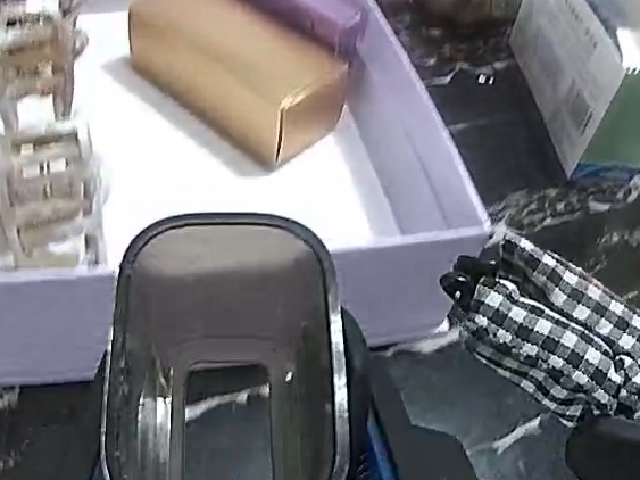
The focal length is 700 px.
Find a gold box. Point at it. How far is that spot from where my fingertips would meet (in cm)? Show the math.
Where the fingertips would meet: pixel (234, 372), depth ≈ 13.1 cm
Gold box: pixel (274, 91), depth ≈ 28.7 cm
Ahead = object depth - fingertip depth = 28.7 - 13.1 = 15.6 cm
Right of the fingertips ≈ 1.6 cm
Down from the fingertips ≈ -7.6 cm
Straight-line distance = √(ahead² + right² + down²) = √(15.6² + 1.6² + (-7.6)²) = 17.4 cm
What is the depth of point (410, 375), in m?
0.247
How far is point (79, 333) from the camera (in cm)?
21.6
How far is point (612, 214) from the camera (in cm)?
31.2
